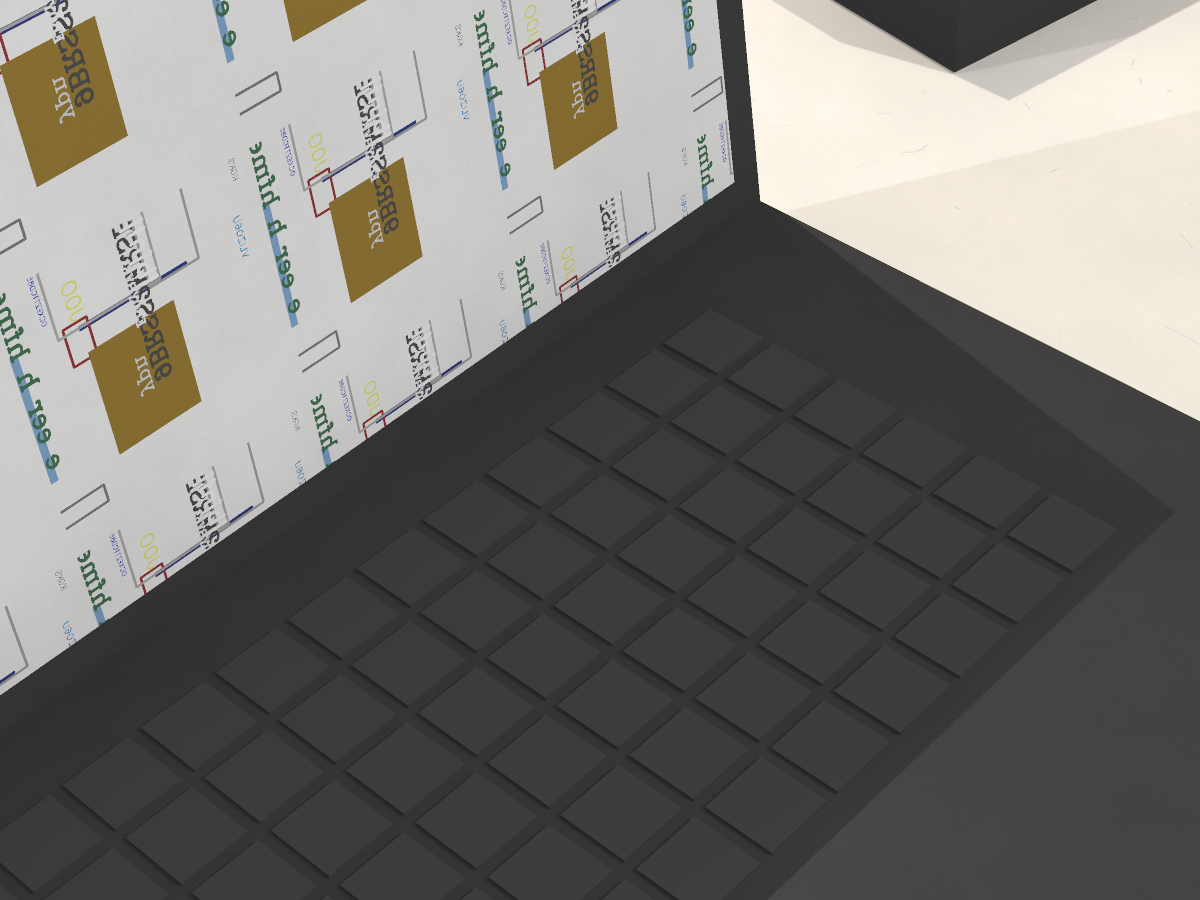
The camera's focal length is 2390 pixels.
Operator: Distance of pixel (883,632) from camera < 30 inches? Yes or no?
Robot: Yes.
Operator: Which is the far one, pixel (1031,366) or pixel (89,737)?
Robot: Pixel (1031,366).
Operator: Length of the straight line joining pixel (338,463) and pixel (1031,366)?
Robot: 6.1 inches.
